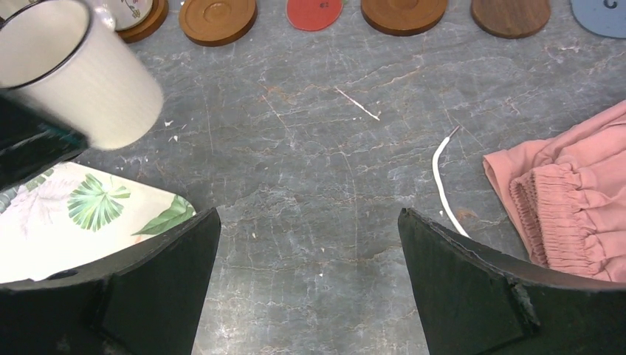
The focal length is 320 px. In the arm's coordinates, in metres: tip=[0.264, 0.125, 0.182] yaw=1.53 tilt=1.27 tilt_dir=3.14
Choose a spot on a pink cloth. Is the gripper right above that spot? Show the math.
Pink cloth: at (557, 177)
Spot straight below the gripper: (331, 262)
Offset right in the image ≈ 0.199 m
Offset up in the image ≈ 0.063 m
Image right, in the arm's axes = (cos(yaw), sin(yaw)) = (cos(1.53), sin(1.53)) = (0.041, 0.999)
Image up, in the arm's axes = (-sin(yaw), cos(yaw)) = (-0.999, 0.041)
Move = offset right × image right + offset up × image up = 0.199 × (0.041, 0.999) + 0.063 × (-0.999, 0.041) = (-0.055, 0.201) m
Goal = tip + move = (0.264, 0.125) + (-0.055, 0.201) = (0.209, 0.326) m
Distance to move = √((-0.055)² + 0.201²) = 0.208 m
Lined up (within 0.02 m)? 0.208 ≥ 0.02, so no
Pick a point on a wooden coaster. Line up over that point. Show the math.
Wooden coaster: at (401, 18)
Spot straight below the gripper: (331, 262)
Offset right in the image ≈ 0.094 m
Offset up in the image ≈ 0.296 m
Image right, in the arm's axes = (cos(yaw), sin(yaw)) = (cos(1.53), sin(1.53)) = (0.041, 0.999)
Image up, in the arm's axes = (-sin(yaw), cos(yaw)) = (-0.999, 0.041)
Move = offset right × image right + offset up × image up = 0.094 × (0.041, 0.999) + 0.296 × (-0.999, 0.041) = (-0.292, 0.106) m
Goal = tip + move = (0.264, 0.125) + (-0.292, 0.106) = (-0.028, 0.231) m
Distance to move = √((-0.292)² + 0.106²) = 0.311 m
Lined up already (within 0.02 m)? 0.311 ≥ 0.02, so no
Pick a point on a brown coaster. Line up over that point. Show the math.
Brown coaster: at (215, 21)
Spot straight below the gripper: (331, 262)
Offset right in the image ≈ -0.151 m
Offset up in the image ≈ 0.320 m
Image right, in the arm's axes = (cos(yaw), sin(yaw)) = (cos(1.53), sin(1.53)) = (0.041, 0.999)
Image up, in the arm's axes = (-sin(yaw), cos(yaw)) = (-0.999, 0.041)
Move = offset right × image right + offset up × image up = -0.151 × (0.041, 0.999) + 0.320 × (-0.999, 0.041) = (-0.326, -0.138) m
Goal = tip + move = (0.264, 0.125) + (-0.326, -0.138) = (-0.062, -0.013) m
Distance to move = √((-0.326)² + (-0.138)²) = 0.354 m
Lined up already (within 0.02 m)? 0.354 ≥ 0.02, so no
